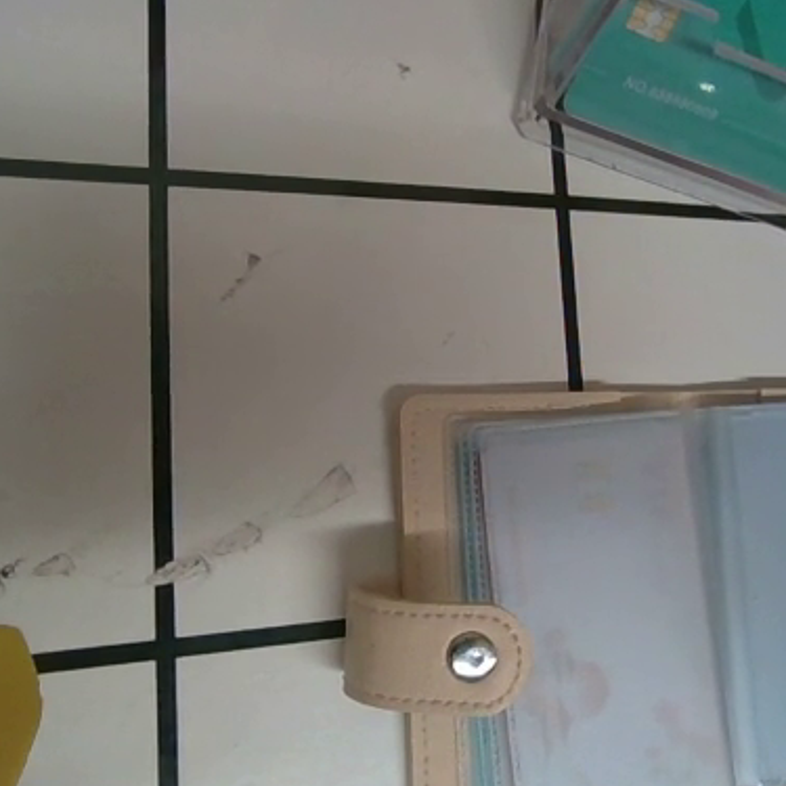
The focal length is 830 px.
Question: Please work out how wide the tan strap is. (Unit: m) Leave out the unit.
Answer: 0.022

Question: Now determine: the card holder near <623, 669> or the tan strap, which is farther from the camera?
Answer: card holder

